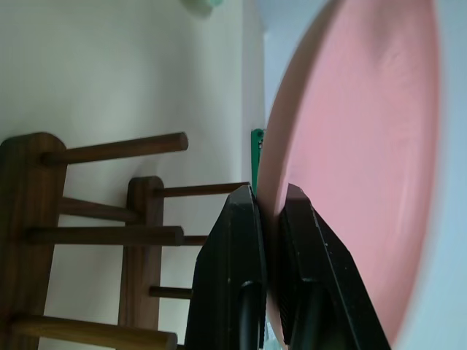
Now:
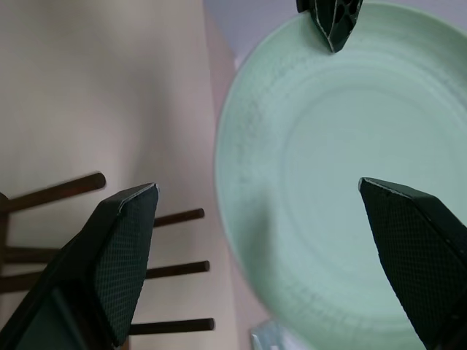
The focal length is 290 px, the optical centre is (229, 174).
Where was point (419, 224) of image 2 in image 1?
on the gripper
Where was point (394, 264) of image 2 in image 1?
on the gripper
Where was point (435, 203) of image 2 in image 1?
on the gripper
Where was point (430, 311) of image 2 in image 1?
on the gripper
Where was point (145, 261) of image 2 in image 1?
on the gripper
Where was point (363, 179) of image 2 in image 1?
on the gripper
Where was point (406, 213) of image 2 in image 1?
on the gripper
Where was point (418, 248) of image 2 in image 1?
on the gripper
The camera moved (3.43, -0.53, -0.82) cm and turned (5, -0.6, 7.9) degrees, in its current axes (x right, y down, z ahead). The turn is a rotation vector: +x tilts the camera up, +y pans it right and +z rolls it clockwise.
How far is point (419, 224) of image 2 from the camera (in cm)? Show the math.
Same point in image 1: it moves with the camera, so can't triangulate
Depth by eye ≈ 7.0 cm
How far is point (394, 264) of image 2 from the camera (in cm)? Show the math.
Same point in image 1: it moves with the camera, so can't triangulate
Depth by eye ≈ 8.2 cm
